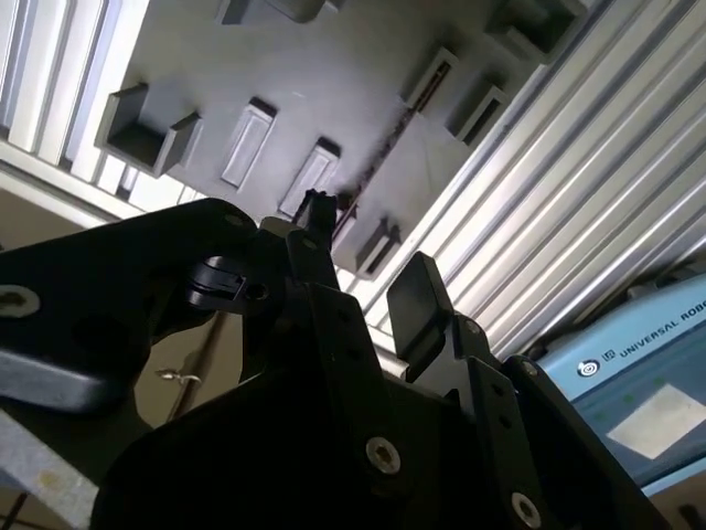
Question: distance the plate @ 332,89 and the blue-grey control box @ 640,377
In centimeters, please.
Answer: 32.5cm.

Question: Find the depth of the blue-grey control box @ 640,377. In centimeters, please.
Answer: 34.8cm.

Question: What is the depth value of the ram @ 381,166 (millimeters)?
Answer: 285mm.

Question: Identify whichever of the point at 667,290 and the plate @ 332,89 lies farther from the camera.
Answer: The point at 667,290.

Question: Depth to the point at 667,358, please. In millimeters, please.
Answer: 338mm.

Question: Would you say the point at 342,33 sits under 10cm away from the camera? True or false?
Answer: False.

